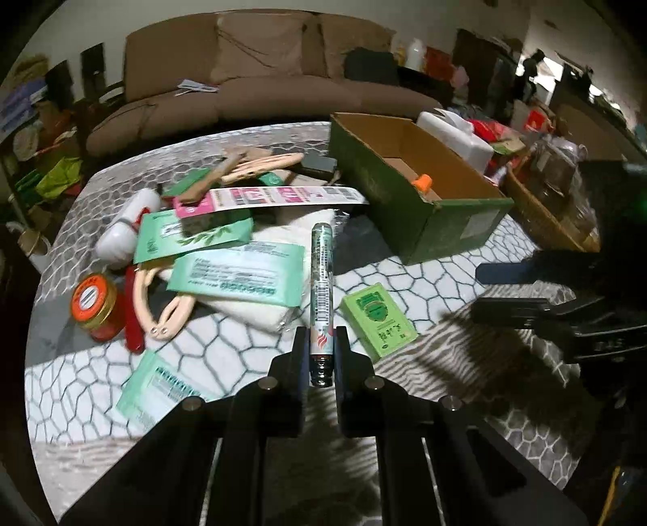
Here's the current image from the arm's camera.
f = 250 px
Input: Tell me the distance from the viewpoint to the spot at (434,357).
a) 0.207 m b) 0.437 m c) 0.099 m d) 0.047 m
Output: a
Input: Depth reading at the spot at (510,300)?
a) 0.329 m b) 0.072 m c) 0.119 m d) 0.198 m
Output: c
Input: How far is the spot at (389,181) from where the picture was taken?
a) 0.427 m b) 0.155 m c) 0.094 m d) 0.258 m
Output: d
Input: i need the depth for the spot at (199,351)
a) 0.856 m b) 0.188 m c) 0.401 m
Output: b
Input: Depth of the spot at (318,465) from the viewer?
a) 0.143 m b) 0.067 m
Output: a
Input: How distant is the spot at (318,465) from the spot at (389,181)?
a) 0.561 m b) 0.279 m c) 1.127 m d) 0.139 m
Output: b
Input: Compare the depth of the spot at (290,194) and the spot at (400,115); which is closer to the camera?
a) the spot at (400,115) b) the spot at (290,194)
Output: b
